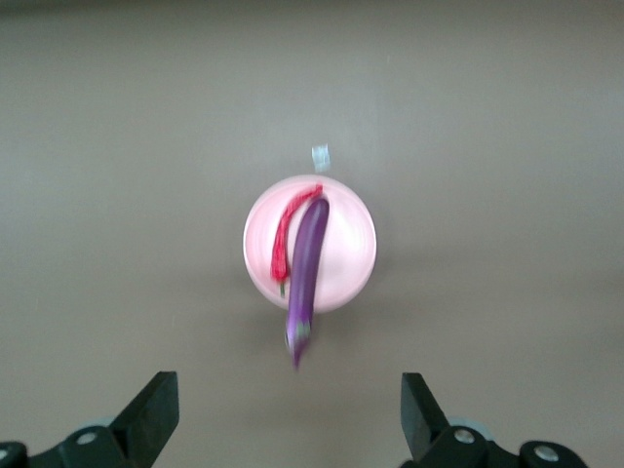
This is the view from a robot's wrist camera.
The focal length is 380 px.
Input: Check whether the distance from the camera to the spot at pixel (x=593, y=64) is below 30 centimeters. Answer yes or no.
Output: no
Input: How far away does the spot at pixel (x=496, y=352) sit from the point where this was shot in centimeters? Roughly is fine. Leave out the unit.
Output: 60
Input: Does the spot at pixel (x=138, y=380) sit beyond the 100 centimeters mark from the camera? Answer yes or no.
Output: no
Input: What distance is the spot at pixel (x=212, y=113) from the camera at in centimeters? Roughly is fine. Leave out the unit.
Output: 57
Input: Find the depth of the spot at pixel (x=24, y=353). I need it in centimeters. Roughly is fine. Leave out the unit.
Output: 63
Input: What depth would a depth sensor at the camera report for the spot at pixel (x=299, y=379) in centimeters? Roughly is fine. Leave out the unit.
Output: 62
Input: Depth of the spot at pixel (x=339, y=58) from the viewer in centimeters? Roughly is fine. Leave out the unit.
Output: 56
